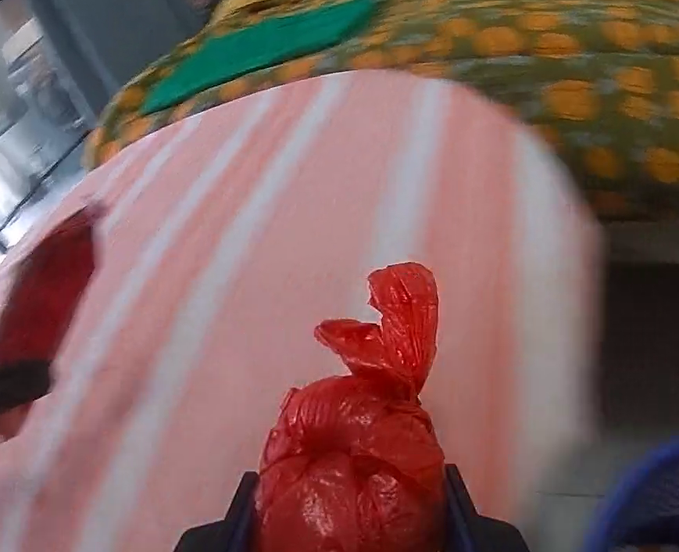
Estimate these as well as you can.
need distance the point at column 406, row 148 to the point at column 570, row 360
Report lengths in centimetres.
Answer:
Around 21.1 centimetres, point to point.
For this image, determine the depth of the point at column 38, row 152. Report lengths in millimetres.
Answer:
Depth: 2526 millimetres.
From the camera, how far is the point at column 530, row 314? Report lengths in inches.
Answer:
The point at column 530, row 314 sits about 7.8 inches away.
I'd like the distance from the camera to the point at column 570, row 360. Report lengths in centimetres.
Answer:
Somewhere near 17.6 centimetres.
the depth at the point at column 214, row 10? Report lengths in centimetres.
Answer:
It's roughly 203.9 centimetres from the lens.
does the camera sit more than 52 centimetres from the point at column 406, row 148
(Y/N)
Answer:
N
